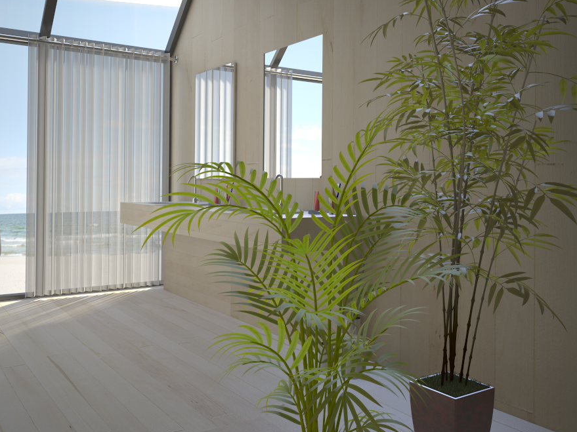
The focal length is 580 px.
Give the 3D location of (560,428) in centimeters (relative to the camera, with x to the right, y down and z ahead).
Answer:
(104, 81, 231)

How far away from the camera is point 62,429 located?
7.40 ft

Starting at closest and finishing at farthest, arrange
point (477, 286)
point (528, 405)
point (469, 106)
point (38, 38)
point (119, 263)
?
1. point (469, 106)
2. point (528, 405)
3. point (477, 286)
4. point (38, 38)
5. point (119, 263)

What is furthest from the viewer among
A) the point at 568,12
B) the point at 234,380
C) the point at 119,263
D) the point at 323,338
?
the point at 119,263

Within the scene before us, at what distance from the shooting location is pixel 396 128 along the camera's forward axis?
189 cm

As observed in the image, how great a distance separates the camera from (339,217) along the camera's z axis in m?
1.59

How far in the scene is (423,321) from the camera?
286 cm

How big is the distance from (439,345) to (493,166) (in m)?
1.01

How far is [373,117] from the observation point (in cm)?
309

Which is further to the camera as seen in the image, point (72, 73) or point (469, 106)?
point (72, 73)

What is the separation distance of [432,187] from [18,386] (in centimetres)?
214

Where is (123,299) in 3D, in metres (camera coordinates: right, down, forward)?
(-1.32, 0.67, 4.67)

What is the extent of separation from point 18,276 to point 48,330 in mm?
11393

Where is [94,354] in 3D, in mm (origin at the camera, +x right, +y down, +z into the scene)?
(-1058, 758, 3198)

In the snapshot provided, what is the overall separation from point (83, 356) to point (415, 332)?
1755 millimetres

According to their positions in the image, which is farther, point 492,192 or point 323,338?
point 492,192

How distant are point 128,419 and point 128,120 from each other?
3171 mm

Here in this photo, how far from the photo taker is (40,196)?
4576 mm

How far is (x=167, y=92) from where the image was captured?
16.8 ft

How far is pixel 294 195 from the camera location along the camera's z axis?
371cm

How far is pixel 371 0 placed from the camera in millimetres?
3071

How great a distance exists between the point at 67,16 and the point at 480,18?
13699 millimetres

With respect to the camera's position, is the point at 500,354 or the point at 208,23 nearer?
the point at 500,354
